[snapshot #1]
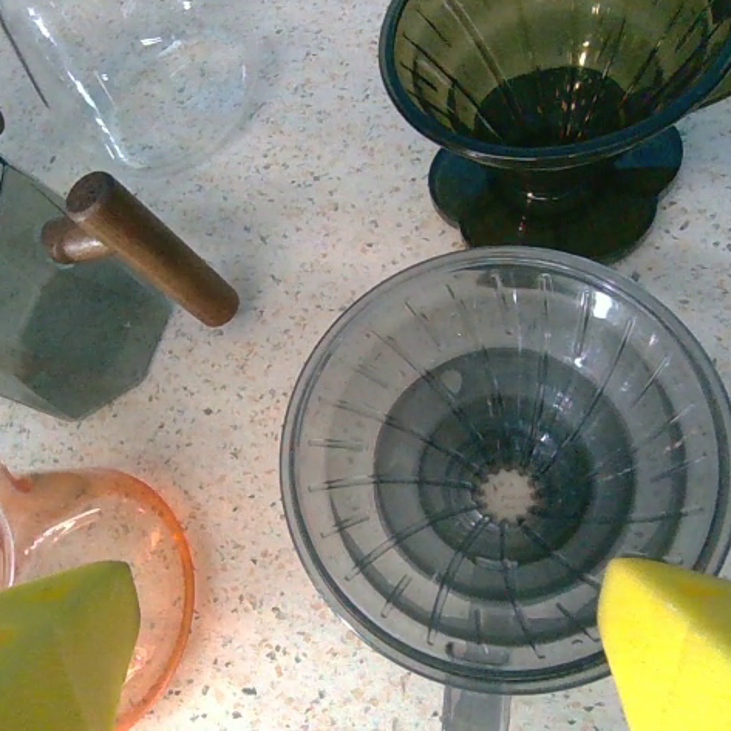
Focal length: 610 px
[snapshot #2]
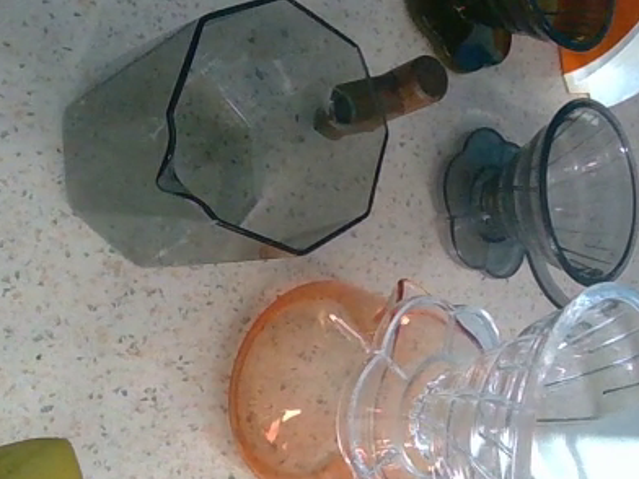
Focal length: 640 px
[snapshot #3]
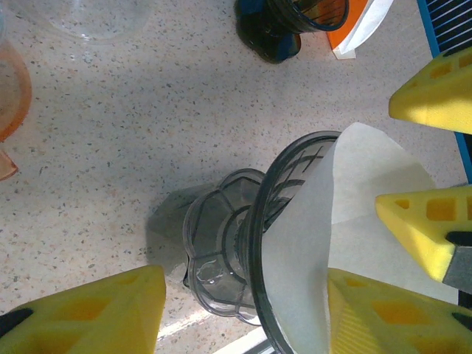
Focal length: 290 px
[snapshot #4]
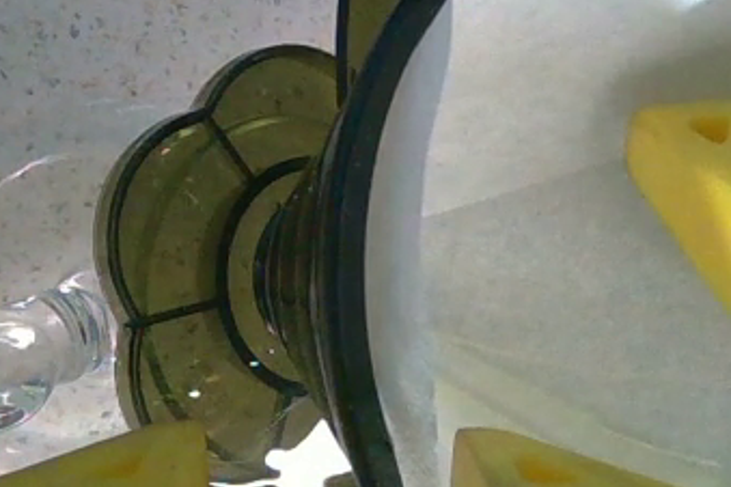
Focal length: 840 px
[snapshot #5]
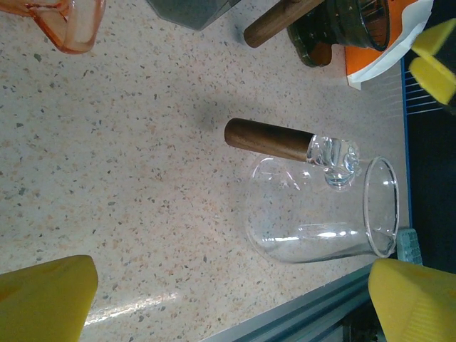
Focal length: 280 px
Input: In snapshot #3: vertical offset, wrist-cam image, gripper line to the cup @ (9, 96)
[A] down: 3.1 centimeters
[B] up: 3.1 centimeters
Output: B
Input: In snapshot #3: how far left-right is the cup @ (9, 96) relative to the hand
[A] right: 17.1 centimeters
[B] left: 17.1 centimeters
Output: B
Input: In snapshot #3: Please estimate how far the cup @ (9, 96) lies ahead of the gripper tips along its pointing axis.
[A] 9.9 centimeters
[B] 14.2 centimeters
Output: B
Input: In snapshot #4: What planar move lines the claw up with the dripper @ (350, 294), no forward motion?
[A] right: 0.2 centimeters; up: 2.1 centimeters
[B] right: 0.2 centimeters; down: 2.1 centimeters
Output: A
